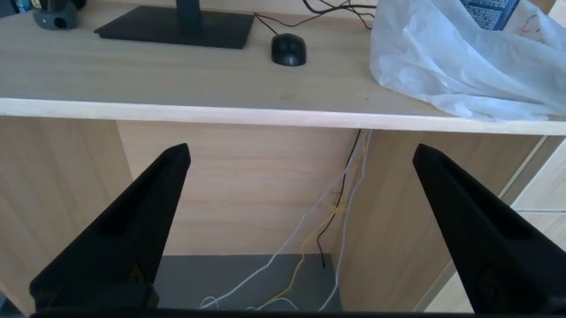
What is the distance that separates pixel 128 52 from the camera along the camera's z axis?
0.391 m

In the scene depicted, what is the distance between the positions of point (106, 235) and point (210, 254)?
1.155 metres

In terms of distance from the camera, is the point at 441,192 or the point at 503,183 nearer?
the point at 441,192

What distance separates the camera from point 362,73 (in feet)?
1.304

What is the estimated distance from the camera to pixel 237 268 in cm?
112.2

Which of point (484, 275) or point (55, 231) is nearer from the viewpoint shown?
point (484, 275)

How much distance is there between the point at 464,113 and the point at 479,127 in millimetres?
26

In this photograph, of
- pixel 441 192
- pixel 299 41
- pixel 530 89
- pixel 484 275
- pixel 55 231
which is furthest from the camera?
pixel 55 231

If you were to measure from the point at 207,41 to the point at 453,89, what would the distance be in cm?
34.9

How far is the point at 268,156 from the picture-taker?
0.889m

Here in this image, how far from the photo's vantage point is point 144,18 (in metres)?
0.501

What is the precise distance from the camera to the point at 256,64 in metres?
0.393

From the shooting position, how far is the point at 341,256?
108.0 centimetres

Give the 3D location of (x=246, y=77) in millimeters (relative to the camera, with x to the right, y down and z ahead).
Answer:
(-36, -111, 353)

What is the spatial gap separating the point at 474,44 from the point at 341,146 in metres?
0.591

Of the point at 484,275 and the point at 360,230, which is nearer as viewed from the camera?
the point at 484,275

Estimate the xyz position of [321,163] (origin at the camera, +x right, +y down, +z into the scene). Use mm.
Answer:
(147, -9, 917)

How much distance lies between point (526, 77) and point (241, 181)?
770mm

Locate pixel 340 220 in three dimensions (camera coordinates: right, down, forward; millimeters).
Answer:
(246, 202, 1075)

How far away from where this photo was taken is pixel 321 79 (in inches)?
14.46

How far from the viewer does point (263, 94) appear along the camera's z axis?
12.44 inches

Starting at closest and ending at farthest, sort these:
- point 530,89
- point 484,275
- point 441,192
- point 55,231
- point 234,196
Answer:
1. point 484,275
2. point 441,192
3. point 530,89
4. point 55,231
5. point 234,196

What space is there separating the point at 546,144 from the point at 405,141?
0.307 metres
